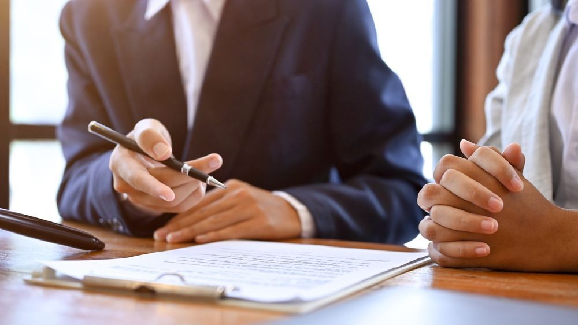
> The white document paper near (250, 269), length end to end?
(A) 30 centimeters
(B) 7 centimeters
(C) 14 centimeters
A
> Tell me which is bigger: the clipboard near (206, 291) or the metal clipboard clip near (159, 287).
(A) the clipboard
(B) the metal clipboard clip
A
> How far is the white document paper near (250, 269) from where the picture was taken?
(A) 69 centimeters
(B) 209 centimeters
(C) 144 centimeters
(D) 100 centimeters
A
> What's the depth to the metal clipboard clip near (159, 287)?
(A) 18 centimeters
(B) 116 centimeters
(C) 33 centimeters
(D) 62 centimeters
D
